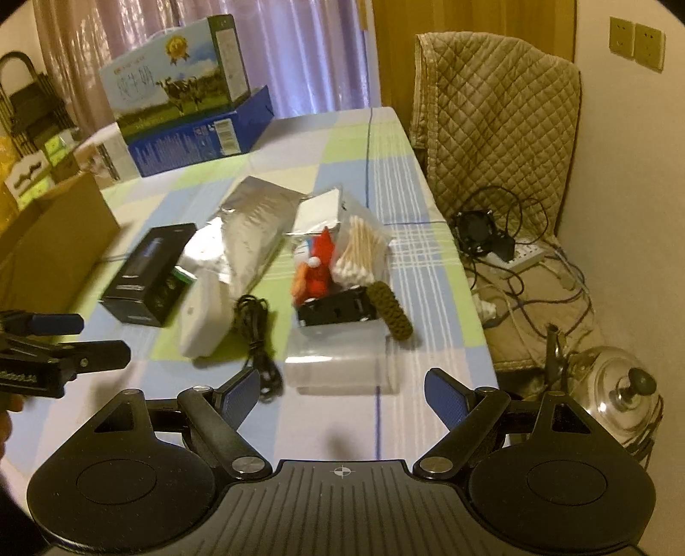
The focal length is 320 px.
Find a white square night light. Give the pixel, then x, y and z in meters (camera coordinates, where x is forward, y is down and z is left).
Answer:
[201,314], at (0.235, 0.015, 0.111)

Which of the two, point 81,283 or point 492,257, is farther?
point 492,257

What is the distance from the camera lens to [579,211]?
0.635 m

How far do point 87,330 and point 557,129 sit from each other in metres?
0.985

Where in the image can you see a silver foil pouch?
[244,240]

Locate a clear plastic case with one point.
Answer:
[341,349]

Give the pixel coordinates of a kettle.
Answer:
(617, 385)

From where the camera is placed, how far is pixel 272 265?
342 mm

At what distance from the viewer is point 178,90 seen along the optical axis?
17.69 inches

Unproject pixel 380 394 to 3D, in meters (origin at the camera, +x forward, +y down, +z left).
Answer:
(0.230, 0.074, -0.028)

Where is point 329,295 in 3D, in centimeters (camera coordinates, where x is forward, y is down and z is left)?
(27.5, 0.0, 1.1)

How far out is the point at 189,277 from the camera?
11.92 inches

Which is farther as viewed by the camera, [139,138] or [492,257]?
[492,257]

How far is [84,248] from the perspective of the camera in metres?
0.375

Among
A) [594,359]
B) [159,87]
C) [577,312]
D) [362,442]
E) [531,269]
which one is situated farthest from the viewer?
[531,269]

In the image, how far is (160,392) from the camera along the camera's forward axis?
0.814ft

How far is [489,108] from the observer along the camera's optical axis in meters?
0.562

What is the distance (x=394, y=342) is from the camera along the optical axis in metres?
0.258

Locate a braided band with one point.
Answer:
(392, 310)

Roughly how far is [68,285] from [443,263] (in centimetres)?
50.6

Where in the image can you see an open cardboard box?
[52,244]

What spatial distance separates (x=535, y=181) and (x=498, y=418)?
81.3cm

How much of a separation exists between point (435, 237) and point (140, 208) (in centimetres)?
51.3
